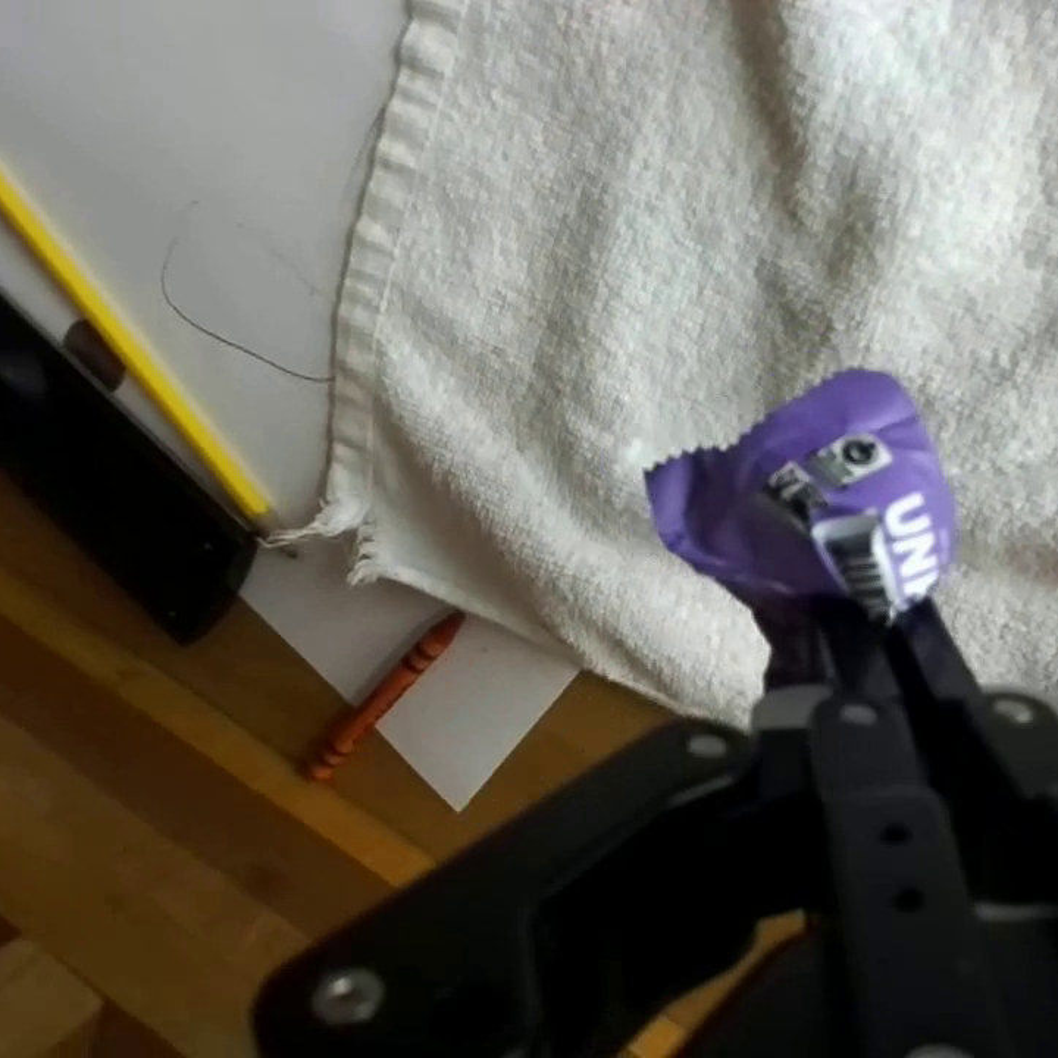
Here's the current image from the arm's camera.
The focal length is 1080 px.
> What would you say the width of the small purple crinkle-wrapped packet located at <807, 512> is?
3.8 cm
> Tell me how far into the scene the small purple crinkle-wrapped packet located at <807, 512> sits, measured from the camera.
15.0 cm
